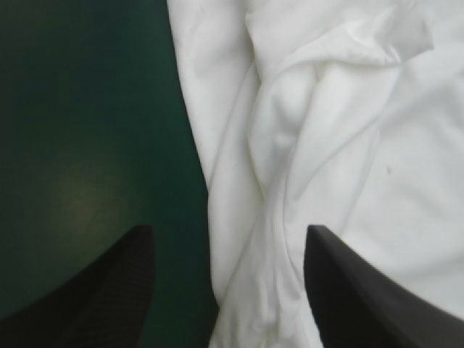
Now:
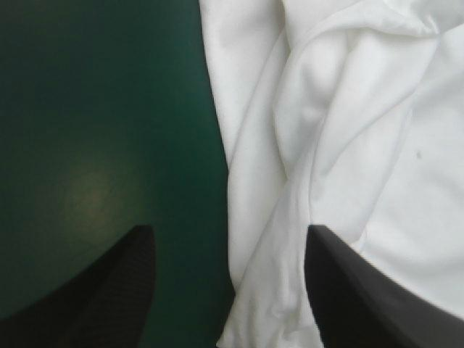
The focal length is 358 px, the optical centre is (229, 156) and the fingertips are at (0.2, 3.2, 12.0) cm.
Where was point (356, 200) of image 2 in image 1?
[328, 219]
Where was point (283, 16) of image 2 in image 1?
[252, 51]
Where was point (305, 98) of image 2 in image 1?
[277, 126]
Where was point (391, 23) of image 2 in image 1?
[355, 55]
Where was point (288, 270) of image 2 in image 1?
[266, 288]
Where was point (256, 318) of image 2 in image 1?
[239, 332]
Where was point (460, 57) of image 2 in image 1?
[423, 79]
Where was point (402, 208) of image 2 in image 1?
[374, 220]
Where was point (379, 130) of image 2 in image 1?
[348, 153]
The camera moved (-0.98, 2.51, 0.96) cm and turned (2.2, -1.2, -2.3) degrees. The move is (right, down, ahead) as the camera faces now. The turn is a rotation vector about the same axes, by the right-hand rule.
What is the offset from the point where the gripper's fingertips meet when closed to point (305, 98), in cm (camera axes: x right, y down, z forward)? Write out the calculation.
In image 1: (277, 126)
Lens distortion: small
Without the rotation = (277, 126) rotated by (-2.2, 1.2, 2.3) degrees = (285, 142)
Shift in y = 142 − 98 = 44 px
Pixels from centre = 142 − 156 = -14 px
Depth = (focal length × move down − pixels from centre × move ahead) / shift = (358 × 2.51 − (-14) × 0.96) / 44 = (898.58 − (-13.44)) / 44 = 912.02 / 44 = 20.7 cm
Right of the camera = (x − centre x) × depth / focal length = (305 − 229) × 20.7 / 358 = 4.4 cm
Down from the camera = (y − centre y) × depth / focal length = (98 − 156) × 20.7 / 358 = -3.4 cm
From the fingertips = (right, down, depth) − fingertips = (4.4, -3.4, 20.7) − (0.2, 3.2, 12.0) = (4.2, -6.6, 8.7) cm
Between the fingers? no
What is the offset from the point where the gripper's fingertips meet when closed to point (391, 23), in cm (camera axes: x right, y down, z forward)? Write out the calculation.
In image 1: (355, 55)
Lens distortion: small
Without the rotation = (355, 55) rotated by (-2.2, 1.2, 2.3) degrees = (366, 74)
Shift in y = 74 − 23 = 51 px
Pixels from centre = 74 − 156 = -82 px
Depth = (focal length × move down − pixels from centre × move ahead) / shift = (358 × 2.51 − (-82) × 0.96) / 51 = (898.58 − (-78.72)) / 51 = 977.3 / 51 = 19.2 cm
Right of the camera ≈ 8.6 cm
Down from the camera ≈ -7.0 cm
From the fingertips = (right, down, depth) − fingertips = (8.6, -7.0, 19.2) − (0.2, 3.2, 12.0) = (8.4, -10.2, 7.2) cm
Between the fingers? no
